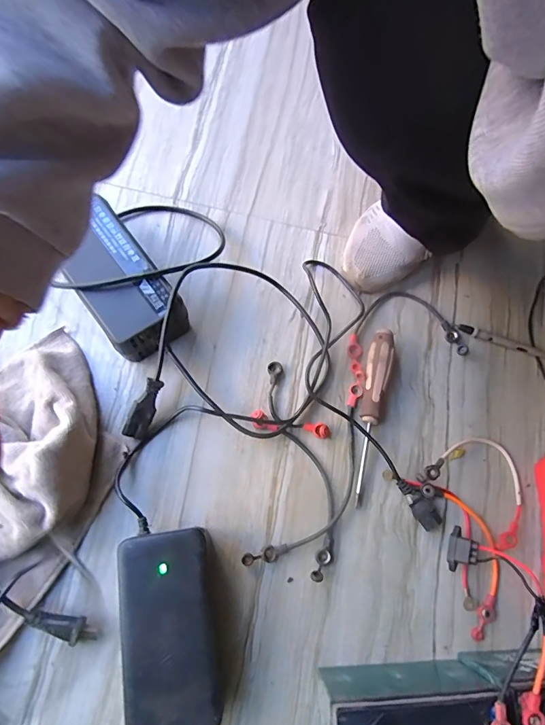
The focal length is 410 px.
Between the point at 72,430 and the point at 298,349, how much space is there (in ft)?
0.835

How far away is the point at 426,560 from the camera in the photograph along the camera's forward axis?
0.409m

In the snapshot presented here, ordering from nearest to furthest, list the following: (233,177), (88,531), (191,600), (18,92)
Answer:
(18,92) < (191,600) < (88,531) < (233,177)

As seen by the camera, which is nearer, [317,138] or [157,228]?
[157,228]

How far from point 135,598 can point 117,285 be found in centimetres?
30.3

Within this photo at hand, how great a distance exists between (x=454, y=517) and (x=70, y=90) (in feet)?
1.546

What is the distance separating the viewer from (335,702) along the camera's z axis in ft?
0.981

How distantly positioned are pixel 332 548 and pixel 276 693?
146 millimetres

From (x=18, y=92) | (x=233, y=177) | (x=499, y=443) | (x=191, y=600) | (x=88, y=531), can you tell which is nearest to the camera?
(x=18, y=92)

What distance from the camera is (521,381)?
0.492 m

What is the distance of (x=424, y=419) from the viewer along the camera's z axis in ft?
1.549

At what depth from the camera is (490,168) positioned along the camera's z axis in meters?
0.169

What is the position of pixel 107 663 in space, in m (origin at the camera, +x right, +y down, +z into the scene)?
(-0.153, 0.284, 0.367)

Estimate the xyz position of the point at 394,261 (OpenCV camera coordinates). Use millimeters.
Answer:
(152, -120, 510)

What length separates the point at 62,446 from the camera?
0.384 metres

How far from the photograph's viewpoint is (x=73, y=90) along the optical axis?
206mm

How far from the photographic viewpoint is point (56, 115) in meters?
0.208

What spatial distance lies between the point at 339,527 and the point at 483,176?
35.3 centimetres

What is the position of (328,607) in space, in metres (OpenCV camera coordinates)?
(0.060, 0.255, 0.394)

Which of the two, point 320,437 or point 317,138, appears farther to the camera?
point 317,138

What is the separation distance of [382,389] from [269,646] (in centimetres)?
29.4

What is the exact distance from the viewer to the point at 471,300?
53.8 cm
